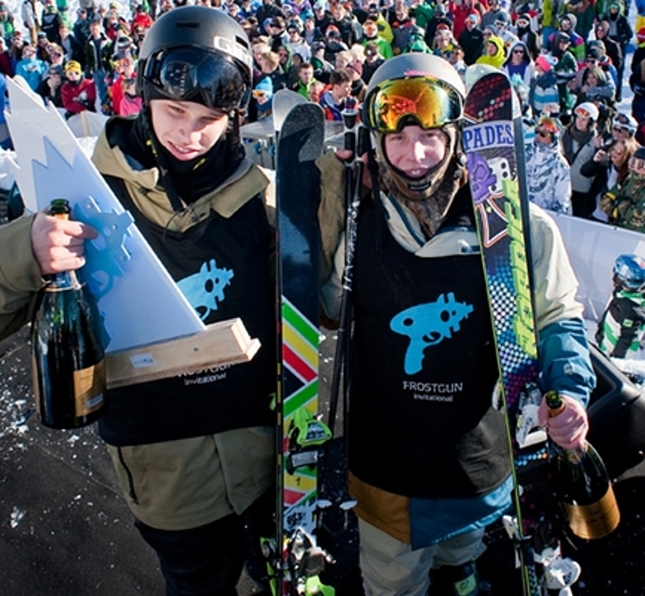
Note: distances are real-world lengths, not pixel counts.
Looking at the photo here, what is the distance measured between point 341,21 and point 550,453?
45.7 ft

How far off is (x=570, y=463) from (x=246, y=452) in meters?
1.20

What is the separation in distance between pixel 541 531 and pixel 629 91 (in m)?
14.1

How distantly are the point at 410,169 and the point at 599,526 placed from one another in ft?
4.84

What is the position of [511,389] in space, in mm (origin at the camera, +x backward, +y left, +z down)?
(-2398, -652, 317)

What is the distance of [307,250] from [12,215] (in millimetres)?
1148

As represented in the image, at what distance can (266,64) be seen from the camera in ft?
34.0

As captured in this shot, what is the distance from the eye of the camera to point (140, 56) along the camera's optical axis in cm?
242

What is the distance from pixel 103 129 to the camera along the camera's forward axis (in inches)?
95.6

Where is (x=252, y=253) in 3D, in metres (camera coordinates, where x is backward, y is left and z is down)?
(-2.40, 0.24, -0.15)

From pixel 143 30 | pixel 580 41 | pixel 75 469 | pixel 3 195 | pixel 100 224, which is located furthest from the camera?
pixel 143 30

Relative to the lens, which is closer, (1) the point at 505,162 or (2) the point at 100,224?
(2) the point at 100,224

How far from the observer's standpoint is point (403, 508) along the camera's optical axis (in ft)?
8.45

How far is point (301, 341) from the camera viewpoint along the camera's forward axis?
99.5 inches

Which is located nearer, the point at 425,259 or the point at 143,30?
the point at 425,259

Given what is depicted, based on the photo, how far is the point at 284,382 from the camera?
2.51 metres

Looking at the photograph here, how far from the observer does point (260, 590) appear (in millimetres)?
3371

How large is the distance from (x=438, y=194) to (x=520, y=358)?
2.06 feet

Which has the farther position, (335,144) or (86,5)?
(86,5)

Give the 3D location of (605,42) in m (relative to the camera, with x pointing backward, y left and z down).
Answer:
(-12.80, -5.21, -4.71)

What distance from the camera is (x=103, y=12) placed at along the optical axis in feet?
59.4

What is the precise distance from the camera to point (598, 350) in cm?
408

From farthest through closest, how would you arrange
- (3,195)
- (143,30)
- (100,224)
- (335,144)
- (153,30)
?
(143,30) > (3,195) > (335,144) > (153,30) > (100,224)
